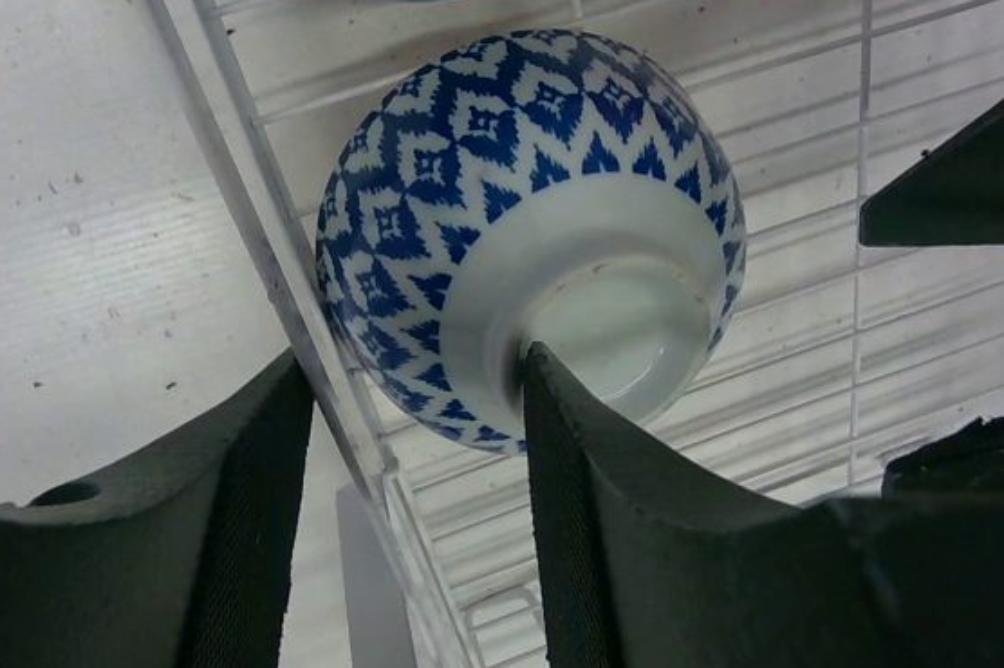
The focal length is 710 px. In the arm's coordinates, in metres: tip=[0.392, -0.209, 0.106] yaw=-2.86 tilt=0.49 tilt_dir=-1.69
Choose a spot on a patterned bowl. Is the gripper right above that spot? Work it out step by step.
Patterned bowl: pixel (495, 179)
Where the gripper would land: (406, 367)
Offset right in the picture: about 0.018 m
Offset up in the picture: about 0.043 m
Picture right, in the arm's axes = (cos(yaw), sin(yaw)) = (cos(-2.86), sin(-2.86)) = (-0.961, -0.278)
Picture up, in the arm's axes = (-sin(yaw), cos(yaw)) = (0.278, -0.961)
Move = offset right * picture right + offset up * picture up = 0.018 * (-0.961, -0.278) + 0.043 * (0.278, -0.961) = (-0.005, -0.046) m
New position = tip + move = (0.392, -0.209) + (-0.005, -0.046) = (0.387, -0.255) m
Length of the move = sqrt((-0.005)^2 + (-0.046)^2) = 0.046 m
Lined up (within 0.02 m)? 0.046 >= 0.02, so no
